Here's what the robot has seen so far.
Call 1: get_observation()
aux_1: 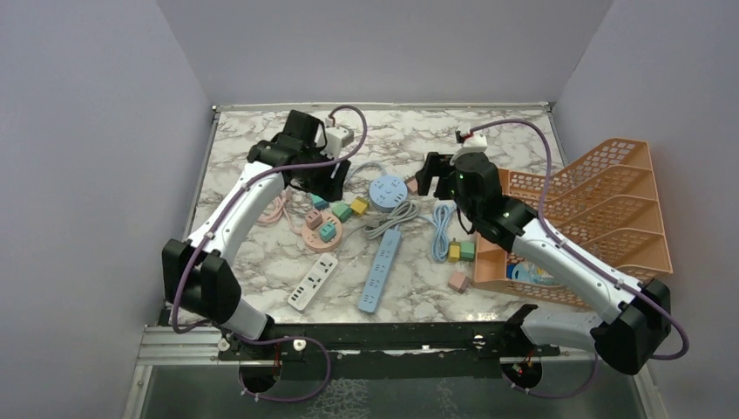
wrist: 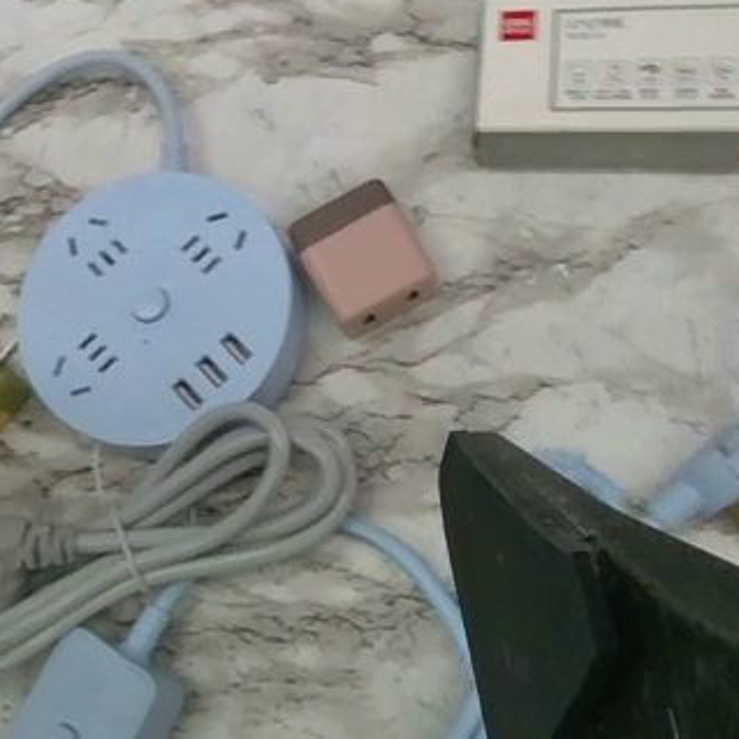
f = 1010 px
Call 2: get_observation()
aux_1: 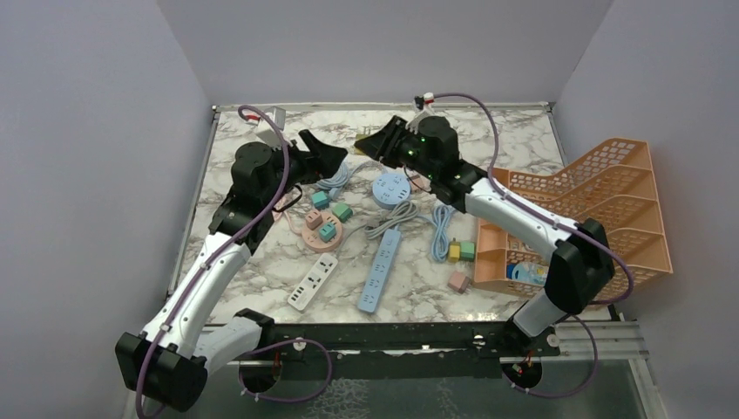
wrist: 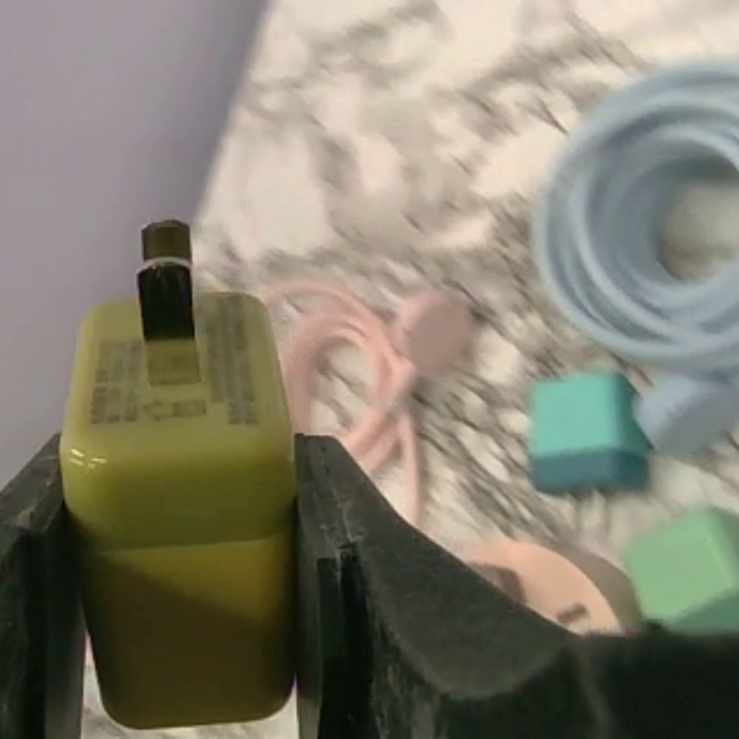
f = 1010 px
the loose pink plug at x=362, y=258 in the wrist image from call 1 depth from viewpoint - 0.365 meters
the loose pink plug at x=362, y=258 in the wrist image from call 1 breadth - 0.041 meters
